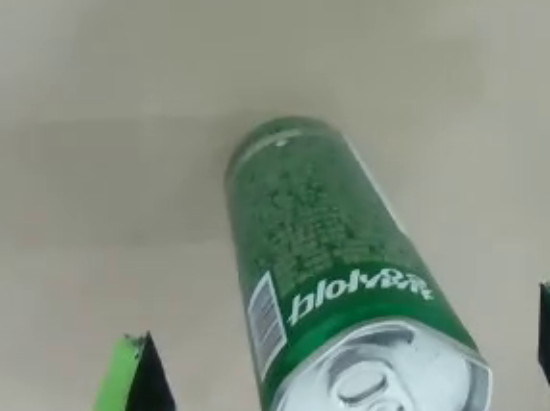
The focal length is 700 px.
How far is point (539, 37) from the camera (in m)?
0.274
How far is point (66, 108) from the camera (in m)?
0.243
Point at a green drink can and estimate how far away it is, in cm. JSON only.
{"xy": [372, 377], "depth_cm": 14.2}
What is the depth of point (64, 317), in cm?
27.0
